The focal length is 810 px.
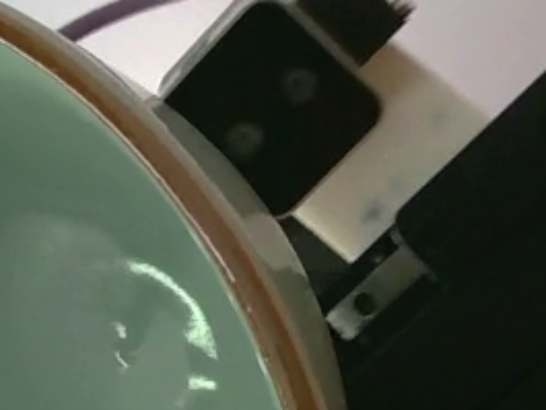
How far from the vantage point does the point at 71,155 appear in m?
0.118

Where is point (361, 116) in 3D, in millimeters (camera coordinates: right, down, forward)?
(21, -21, 192)

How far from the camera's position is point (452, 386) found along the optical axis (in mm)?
189

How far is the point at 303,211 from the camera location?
8.08 inches

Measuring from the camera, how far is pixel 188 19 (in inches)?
28.82

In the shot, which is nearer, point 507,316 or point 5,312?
point 5,312

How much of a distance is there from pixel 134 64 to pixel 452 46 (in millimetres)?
297

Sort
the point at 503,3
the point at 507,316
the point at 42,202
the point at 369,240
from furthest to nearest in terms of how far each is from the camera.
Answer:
the point at 503,3, the point at 369,240, the point at 507,316, the point at 42,202

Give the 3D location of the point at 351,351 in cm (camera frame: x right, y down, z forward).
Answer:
(1.9, 3.5, 19.7)

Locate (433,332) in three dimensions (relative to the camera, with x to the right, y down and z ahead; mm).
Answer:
(37, 30, 187)

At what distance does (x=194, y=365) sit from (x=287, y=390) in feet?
0.162

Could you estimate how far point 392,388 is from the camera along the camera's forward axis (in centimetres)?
19.1

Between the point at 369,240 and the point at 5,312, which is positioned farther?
the point at 369,240

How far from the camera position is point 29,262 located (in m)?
0.135

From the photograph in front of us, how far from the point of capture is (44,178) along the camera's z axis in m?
0.124

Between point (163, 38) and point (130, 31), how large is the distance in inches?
1.34

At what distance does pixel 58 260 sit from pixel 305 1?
86 millimetres

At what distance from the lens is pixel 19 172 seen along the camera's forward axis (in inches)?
4.89

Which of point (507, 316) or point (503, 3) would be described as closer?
point (507, 316)

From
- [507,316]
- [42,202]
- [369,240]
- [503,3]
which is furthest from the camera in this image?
[503,3]

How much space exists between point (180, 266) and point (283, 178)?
3.05 inches

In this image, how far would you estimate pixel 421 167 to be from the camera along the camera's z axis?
19.8 cm
